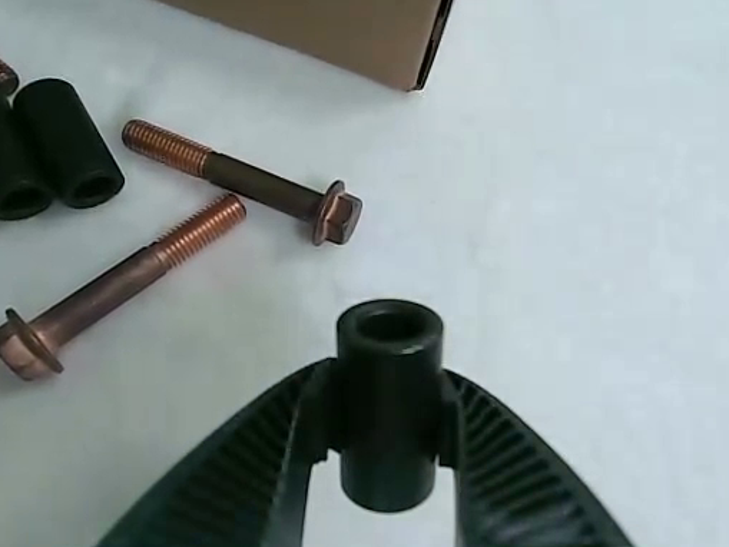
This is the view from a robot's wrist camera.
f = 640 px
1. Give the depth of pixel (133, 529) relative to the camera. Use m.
0.088
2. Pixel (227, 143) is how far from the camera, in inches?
8.3
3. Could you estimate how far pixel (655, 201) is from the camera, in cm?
22.0
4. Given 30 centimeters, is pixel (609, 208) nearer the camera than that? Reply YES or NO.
YES.
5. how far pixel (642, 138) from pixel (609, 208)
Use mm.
33
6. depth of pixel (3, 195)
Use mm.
181
